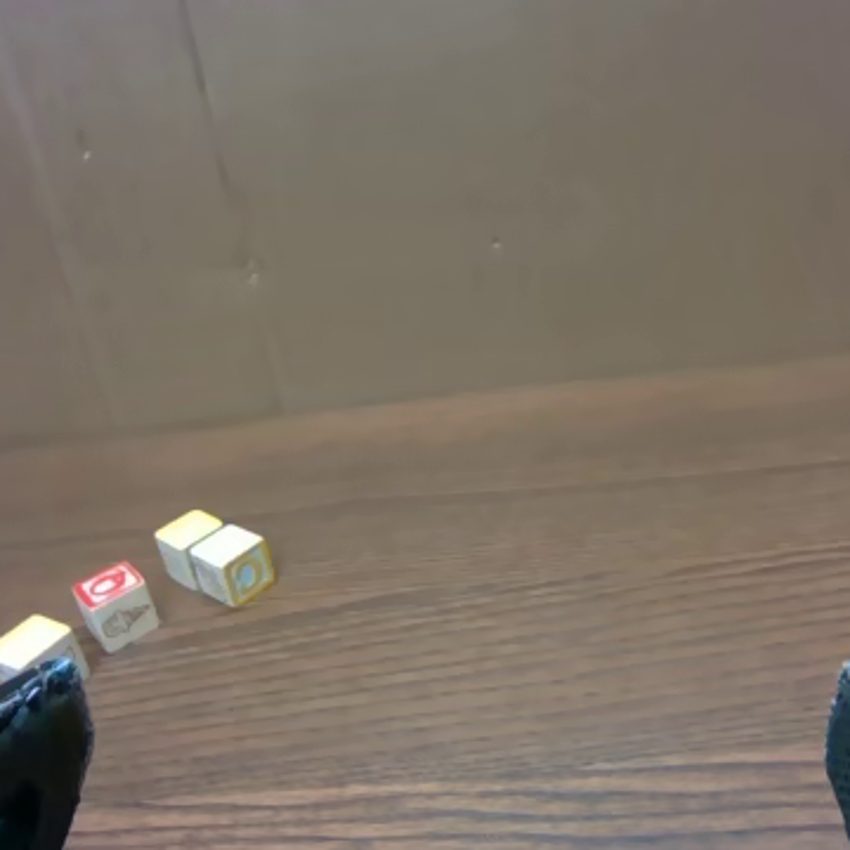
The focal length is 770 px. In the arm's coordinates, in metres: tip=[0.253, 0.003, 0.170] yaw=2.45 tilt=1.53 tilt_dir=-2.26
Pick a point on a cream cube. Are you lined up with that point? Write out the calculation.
Cream cube: pixel (38, 641)
Spot straight below the gripper: below the image
Offset right in the image ≈ -0.223 m
Offset up in the image ≈ 0.209 m
Image right, in the arm's axes = (cos(yaw), sin(yaw)) = (cos(2.45), sin(2.45)) = (-0.770, 0.638)
Image up, in the arm's axes = (-sin(yaw), cos(yaw)) = (-0.638, -0.770)
Move = offset right * image right + offset up * image up = -0.223 * (-0.770, 0.638) + 0.209 * (-0.638, -0.770) = (0.038, -0.303) m
New position = tip + move = (0.253, 0.003) + (0.038, -0.303) = (0.291, -0.300) m
Length of the move = sqrt(0.038^2 + (-0.303)^2) = 0.305 m
Lined up (within 0.02 m)? 0.305 >= 0.02, so no
